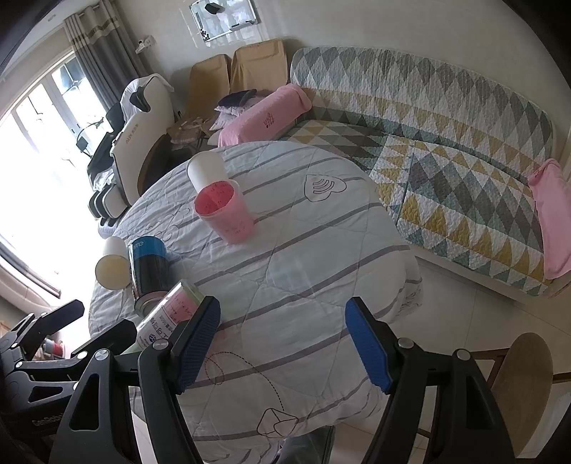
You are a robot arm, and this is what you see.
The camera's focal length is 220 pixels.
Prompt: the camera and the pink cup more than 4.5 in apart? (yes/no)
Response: Yes

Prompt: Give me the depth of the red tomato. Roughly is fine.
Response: I can't find the red tomato in this picture.

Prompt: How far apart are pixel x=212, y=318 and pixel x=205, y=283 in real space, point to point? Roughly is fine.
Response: 7 in

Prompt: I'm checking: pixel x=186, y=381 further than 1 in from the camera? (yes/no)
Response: Yes

